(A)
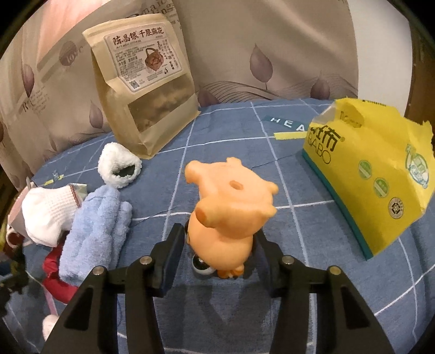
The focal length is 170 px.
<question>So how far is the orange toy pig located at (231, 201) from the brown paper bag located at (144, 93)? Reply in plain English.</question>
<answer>The real-world distance between the orange toy pig located at (231, 201) and the brown paper bag located at (144, 93) is approximately 222 mm.</answer>
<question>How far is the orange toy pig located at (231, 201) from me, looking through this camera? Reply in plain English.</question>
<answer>The distance from the camera to the orange toy pig located at (231, 201) comes out to 80 mm.</answer>
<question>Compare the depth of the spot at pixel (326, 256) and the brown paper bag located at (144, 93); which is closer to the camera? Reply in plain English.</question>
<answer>Comparing the spot at pixel (326, 256) and the brown paper bag located at (144, 93), the smaller distance from the camera belongs to the spot at pixel (326, 256).</answer>
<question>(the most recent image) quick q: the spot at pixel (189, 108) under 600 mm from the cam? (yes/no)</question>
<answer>yes</answer>
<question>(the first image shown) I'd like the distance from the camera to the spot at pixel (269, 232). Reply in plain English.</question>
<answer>Looking through the camera, the spot at pixel (269, 232) is about 138 mm away.</answer>
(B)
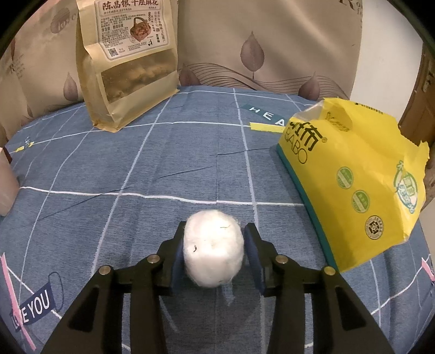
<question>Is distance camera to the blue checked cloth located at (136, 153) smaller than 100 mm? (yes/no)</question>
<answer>no</answer>
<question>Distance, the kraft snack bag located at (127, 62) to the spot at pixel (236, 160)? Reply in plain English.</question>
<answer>From the kraft snack bag located at (127, 62) to the spot at pixel (236, 160) it is 208 mm.</answer>
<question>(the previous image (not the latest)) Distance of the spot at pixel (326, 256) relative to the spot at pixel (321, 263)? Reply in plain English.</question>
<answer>The spot at pixel (321, 263) and the spot at pixel (326, 256) sit about 8 mm from each other.</answer>
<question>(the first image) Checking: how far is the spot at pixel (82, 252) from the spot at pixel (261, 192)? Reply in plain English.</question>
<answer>The distance separating the spot at pixel (82, 252) and the spot at pixel (261, 192) is roughly 153 mm.</answer>
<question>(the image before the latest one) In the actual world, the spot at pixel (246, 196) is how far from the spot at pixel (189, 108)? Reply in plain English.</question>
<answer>The direct distance between the spot at pixel (246, 196) and the spot at pixel (189, 108) works out to 282 mm.</answer>
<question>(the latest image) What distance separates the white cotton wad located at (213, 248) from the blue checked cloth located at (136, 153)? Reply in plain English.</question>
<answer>A straight line from the white cotton wad located at (213, 248) to the blue checked cloth located at (136, 153) would be 147 mm long.</answer>
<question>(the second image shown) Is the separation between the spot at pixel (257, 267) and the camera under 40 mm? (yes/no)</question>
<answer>no</answer>
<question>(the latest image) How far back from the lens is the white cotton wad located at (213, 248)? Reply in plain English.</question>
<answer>Along the camera's viewing axis, the white cotton wad located at (213, 248) is 87 mm out.</answer>
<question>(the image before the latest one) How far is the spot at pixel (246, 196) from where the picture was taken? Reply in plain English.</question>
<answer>The photo places the spot at pixel (246, 196) at a depth of 84 mm.</answer>
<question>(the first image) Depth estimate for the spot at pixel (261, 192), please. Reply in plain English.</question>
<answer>In camera coordinates, the spot at pixel (261, 192) has a depth of 88 mm.</answer>
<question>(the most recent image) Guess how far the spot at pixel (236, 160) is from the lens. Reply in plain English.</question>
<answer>Measured from the camera, the spot at pixel (236, 160) is 176 mm away.</answer>
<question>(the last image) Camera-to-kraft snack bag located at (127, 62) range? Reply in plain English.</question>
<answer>From the lens, the kraft snack bag located at (127, 62) is about 164 mm away.</answer>
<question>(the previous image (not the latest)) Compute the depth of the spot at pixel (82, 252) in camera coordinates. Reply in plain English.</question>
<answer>Looking through the camera, the spot at pixel (82, 252) is about 102 mm away.</answer>
